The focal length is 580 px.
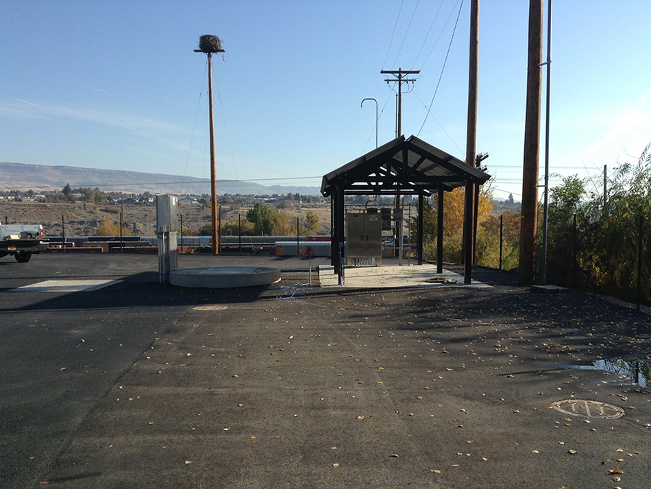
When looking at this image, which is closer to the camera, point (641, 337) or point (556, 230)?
point (641, 337)

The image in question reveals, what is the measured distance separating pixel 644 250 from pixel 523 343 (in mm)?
5875

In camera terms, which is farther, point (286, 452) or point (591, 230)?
point (591, 230)

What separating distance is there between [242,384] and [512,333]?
5301 millimetres

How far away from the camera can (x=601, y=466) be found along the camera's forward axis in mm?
4781

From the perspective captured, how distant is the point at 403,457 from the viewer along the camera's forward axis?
496 cm

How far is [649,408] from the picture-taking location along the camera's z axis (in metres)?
6.25

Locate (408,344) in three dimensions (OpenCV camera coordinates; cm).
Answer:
(136, 164, 942)

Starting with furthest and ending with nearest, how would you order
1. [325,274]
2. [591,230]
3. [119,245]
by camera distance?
[119,245] > [325,274] > [591,230]

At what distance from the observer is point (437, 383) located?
722 cm

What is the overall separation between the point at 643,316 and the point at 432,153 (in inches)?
276

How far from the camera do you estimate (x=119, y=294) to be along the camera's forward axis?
51.0ft

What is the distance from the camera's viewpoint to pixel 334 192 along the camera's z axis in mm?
21000

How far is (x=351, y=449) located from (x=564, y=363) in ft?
14.3

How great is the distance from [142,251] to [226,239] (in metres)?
26.9

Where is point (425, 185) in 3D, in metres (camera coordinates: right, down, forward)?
(3.63, -2.13, 20.80)

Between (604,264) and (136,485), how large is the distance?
539 inches

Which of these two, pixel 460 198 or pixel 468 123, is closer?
pixel 468 123

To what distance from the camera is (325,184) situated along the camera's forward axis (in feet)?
65.4

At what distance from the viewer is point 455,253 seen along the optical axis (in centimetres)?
2698

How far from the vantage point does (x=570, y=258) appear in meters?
16.2

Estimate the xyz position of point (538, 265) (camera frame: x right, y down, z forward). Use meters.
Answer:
(6.60, 0.66, 17.80)

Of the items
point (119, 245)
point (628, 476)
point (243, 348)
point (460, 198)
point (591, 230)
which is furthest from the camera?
point (119, 245)
